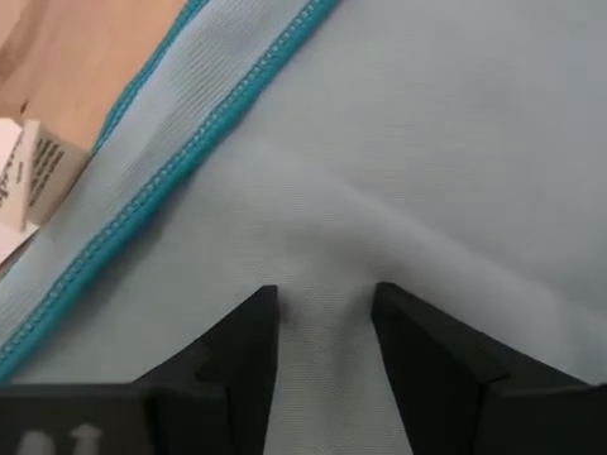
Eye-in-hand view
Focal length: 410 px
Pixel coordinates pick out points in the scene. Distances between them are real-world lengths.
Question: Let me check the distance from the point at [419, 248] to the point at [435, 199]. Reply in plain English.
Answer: approx 14 millimetres

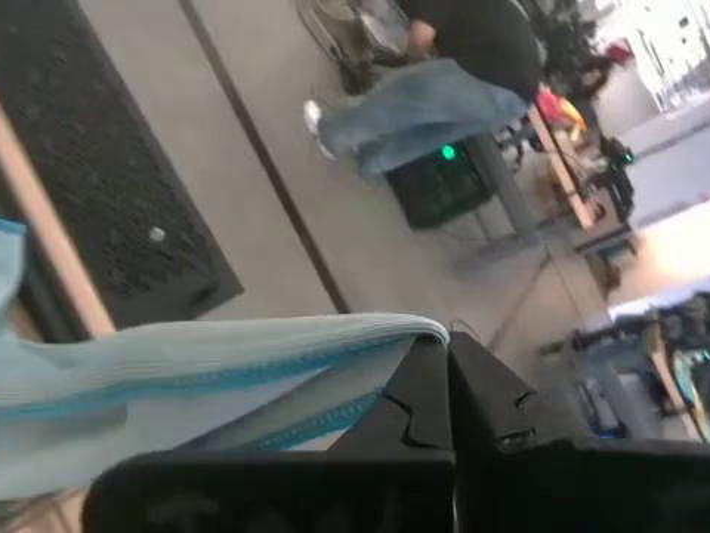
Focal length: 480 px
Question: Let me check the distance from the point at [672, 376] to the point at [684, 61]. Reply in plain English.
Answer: approx 2171 millimetres

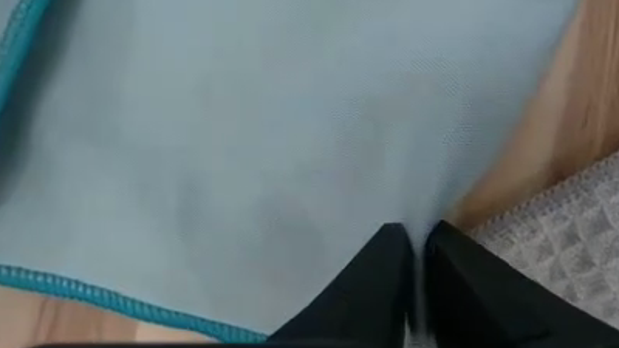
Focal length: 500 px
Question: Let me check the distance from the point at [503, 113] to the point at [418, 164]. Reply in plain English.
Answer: approx 25 millimetres

